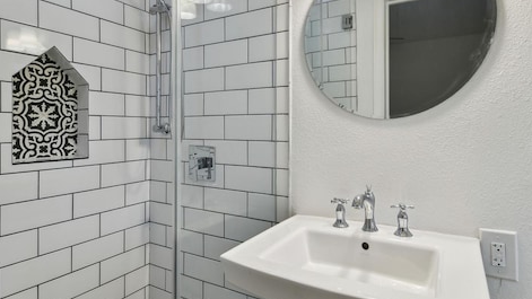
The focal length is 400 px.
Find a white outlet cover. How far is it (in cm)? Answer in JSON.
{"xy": [507, 253], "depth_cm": 100.8}
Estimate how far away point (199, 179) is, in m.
1.218
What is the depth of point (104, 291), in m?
1.435
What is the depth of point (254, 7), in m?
1.322
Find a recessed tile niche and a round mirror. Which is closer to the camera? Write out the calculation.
Recessed tile niche: at (49, 111), depth ≈ 131.6 cm
Round mirror: at (401, 33), depth ≈ 115.5 cm
Comparison: 115.5 < 131.6
Answer: round mirror
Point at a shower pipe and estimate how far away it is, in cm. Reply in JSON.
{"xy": [156, 10], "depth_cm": 151.8}
